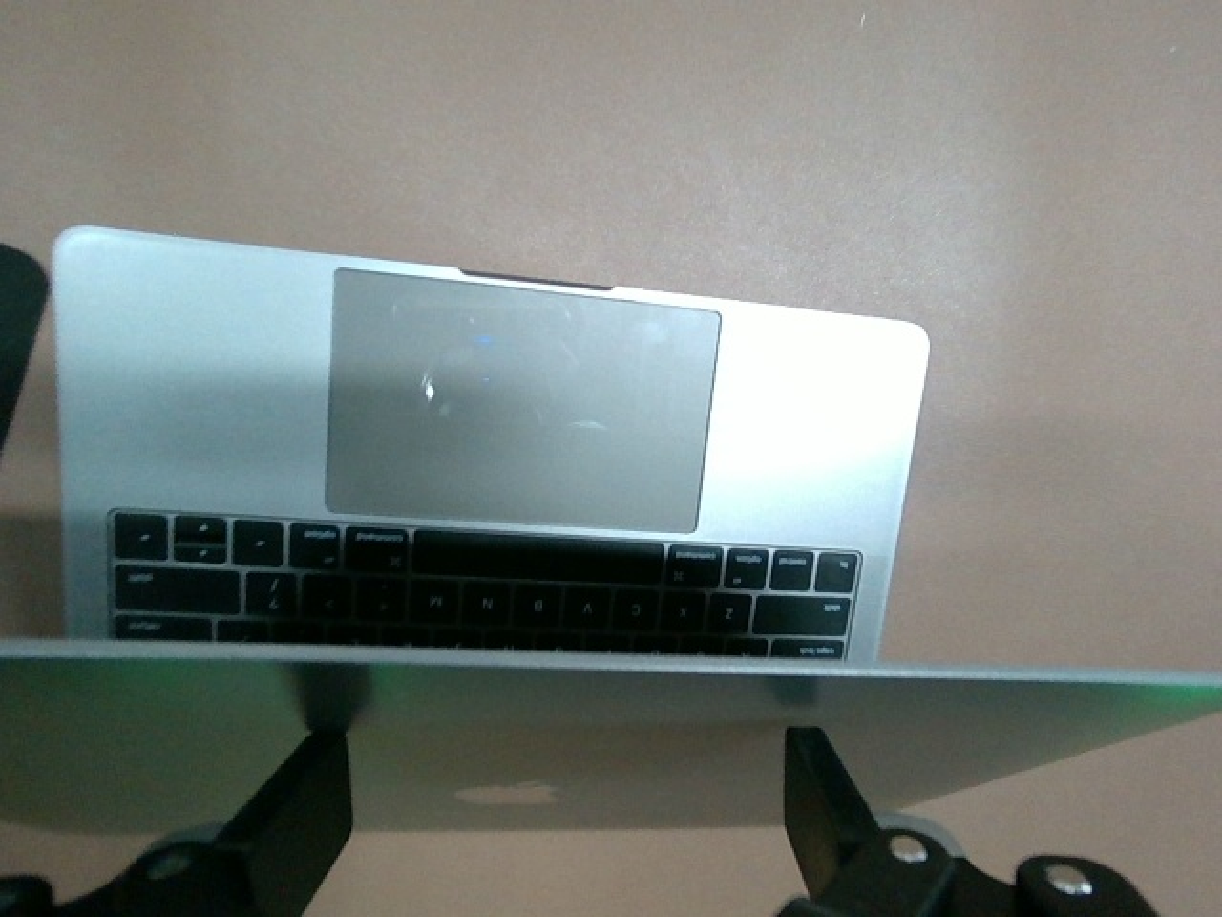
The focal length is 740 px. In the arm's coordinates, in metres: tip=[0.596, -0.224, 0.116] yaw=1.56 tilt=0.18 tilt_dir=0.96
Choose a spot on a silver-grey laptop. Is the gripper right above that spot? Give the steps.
Silver-grey laptop: pixel (804, 413)
Where the gripper would land: (570, 744)
Error right in the image ≈ 0.101 m
Error up in the image ≈ 0.057 m
Image right, in the arm's axes = (cos(yaw), sin(yaw)) = (cos(1.56), sin(1.56)) = (0.011, 1.000)
Image up, in the arm's axes = (-sin(yaw), cos(yaw)) = (-1.000, 0.011)
Move = error right * image right + error up * image up = 0.101 * (0.011, 1.000) + 0.057 * (-1.000, 0.011) = (-0.056, 0.102) m
New position = tip + move = (0.596, -0.224) + (-0.056, 0.102) = (0.540, -0.122) m
Distance to move = sqrt((-0.056)^2 + 0.102^2) = 0.116 m
Lined up (within 0.02 m)? 0.116 >= 0.02, so no
